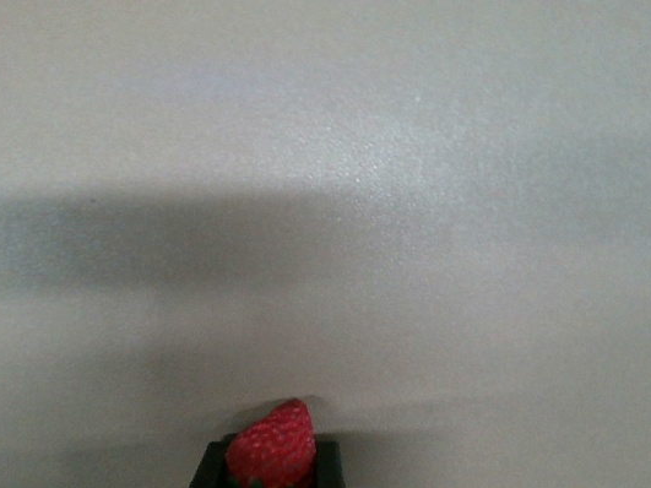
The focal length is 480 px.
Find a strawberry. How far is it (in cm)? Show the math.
Location: (270, 459)
Endpoints: (227, 467), (314, 467)
Span in the image = 314 − 227 = 87 px
True span ≈ 2.6 cm
Depth = focal length × true span ÷ span in the image = 480 × 2.6 ÷ 87 = 14.3 cm
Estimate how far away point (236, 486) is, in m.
0.137
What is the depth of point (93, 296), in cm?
14.6
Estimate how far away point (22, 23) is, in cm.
13.1
